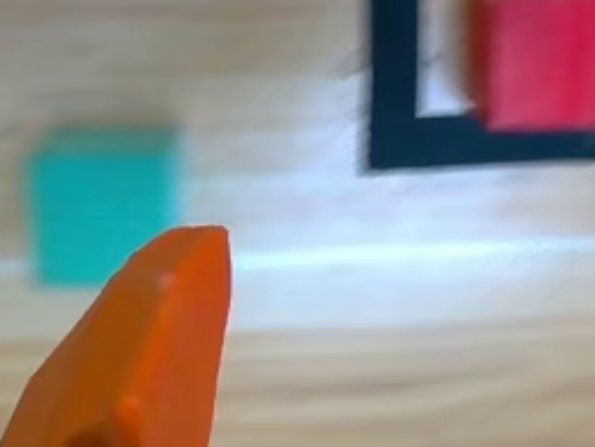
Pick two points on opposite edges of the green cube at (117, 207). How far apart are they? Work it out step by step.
True size ≈ 4.1 cm
Endpoints: (27, 207), (177, 207)
Size in the image = 177 - 27 = 150 px
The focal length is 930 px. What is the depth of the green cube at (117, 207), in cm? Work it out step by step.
Distance = focal length · true size / size in the image = 930 · 4.1 / 150 = 25.4 cm
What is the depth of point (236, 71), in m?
0.300
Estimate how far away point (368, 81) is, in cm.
30.9
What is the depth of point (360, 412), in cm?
34.1
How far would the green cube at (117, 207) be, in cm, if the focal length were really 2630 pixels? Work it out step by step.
Distance = focal length · true size / size in the image = 2630 · 4.1 / 150 = 71.9 cm
